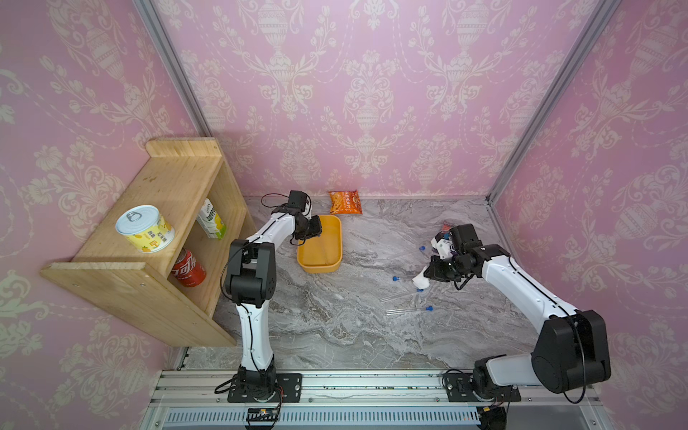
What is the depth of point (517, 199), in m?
1.091
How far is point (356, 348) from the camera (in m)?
0.823
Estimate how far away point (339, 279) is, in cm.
97.7
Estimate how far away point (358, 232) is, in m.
1.113
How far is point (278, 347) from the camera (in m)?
0.829
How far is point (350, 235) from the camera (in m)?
1.101
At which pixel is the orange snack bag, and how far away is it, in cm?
(342, 201), 116.2 cm
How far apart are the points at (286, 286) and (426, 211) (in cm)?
67.5
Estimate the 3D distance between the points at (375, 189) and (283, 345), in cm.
74.4
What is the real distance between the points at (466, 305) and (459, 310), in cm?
3.4
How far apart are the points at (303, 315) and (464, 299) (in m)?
0.555
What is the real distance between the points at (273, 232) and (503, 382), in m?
0.635
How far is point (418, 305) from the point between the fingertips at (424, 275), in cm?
12.2
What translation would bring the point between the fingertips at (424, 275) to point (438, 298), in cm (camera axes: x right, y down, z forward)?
6.8, 9.5, 6.4
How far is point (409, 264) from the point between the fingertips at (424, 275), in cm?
15.4
